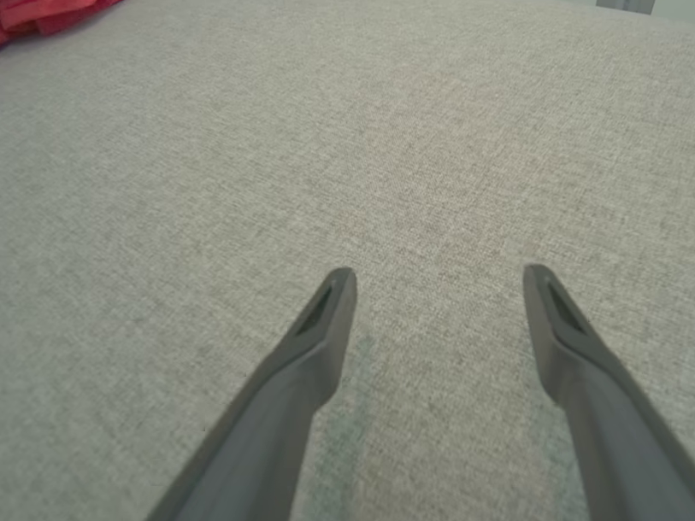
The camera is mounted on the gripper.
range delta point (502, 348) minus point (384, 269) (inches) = -1.0
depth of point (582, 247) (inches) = 4.9
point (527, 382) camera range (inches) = 4.1
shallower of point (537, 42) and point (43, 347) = point (43, 347)
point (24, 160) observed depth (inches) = 9.2
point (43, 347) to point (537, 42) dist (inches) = 10.4
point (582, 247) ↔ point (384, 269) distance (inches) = 2.5
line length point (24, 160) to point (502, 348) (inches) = 9.7
